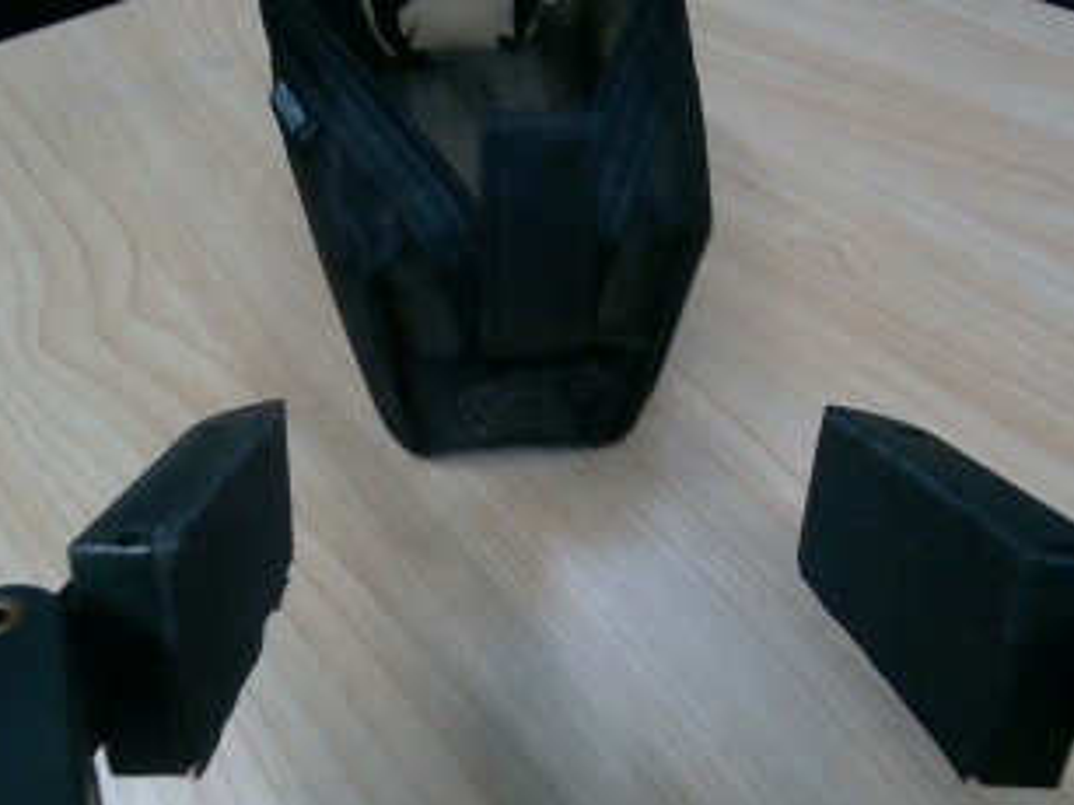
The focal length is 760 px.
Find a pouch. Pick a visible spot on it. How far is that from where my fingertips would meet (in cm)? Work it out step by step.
Where the fingertips would meet: pixel (531, 463), depth ≈ 11.2 cm
Pouch: pixel (502, 166), depth ≈ 12.2 cm
Ahead = object depth - fingertip depth = 12.2 - 11.2 = 1.0 cm
Right of the fingertips ≈ -0.4 cm
Down from the fingertips ≈ -4.7 cm
Distance = sqrt(ahead^2 + right^2 + down^2) = sqrt(1.0^2 + (-0.4)^2 + (-4.7)^2) = 4.8 cm
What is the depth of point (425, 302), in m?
0.141
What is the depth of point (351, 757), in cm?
13.8
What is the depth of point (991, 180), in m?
0.235
